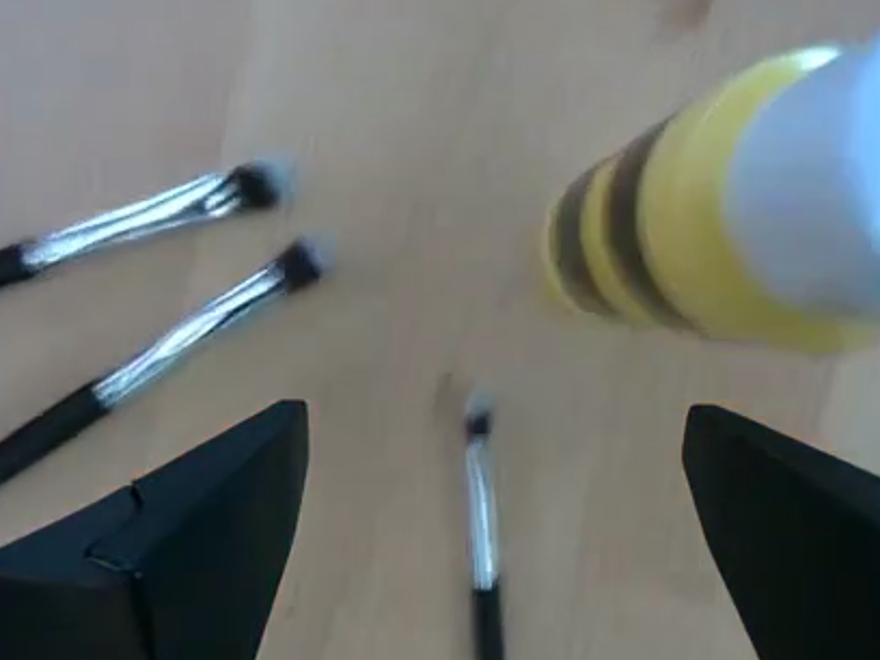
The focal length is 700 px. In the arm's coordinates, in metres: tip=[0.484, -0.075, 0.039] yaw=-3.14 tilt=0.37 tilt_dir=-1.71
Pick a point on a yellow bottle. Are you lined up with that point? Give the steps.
Yellow bottle: pixel (747, 240)
Spot straight below the gripper: (466, 404)
Error right in the image ≈ 0.022 m
Error up in the image ≈ 0.026 m
Image right, in the arm's axes = (cos(yaw), sin(yaw)) = (cos(-3.14), sin(-3.14)) = (-1.000, -0.002)
Image up, in the arm's axes = (-sin(yaw), cos(yaw)) = (0.002, -1.000)
Move = error right × image right + error up × image up = 0.022 × (-1.000, -0.002) + 0.026 × (0.002, -1.000) = (-0.022, -0.026) m
Goal = tip + move = (0.484, -0.075) + (-0.022, -0.026) = (0.462, -0.101) m
Length of the move = √((-0.022)² + (-0.026)²) = 0.034 m
Lined up (within 0.02 m)? 0.034 ≥ 0.02, so no
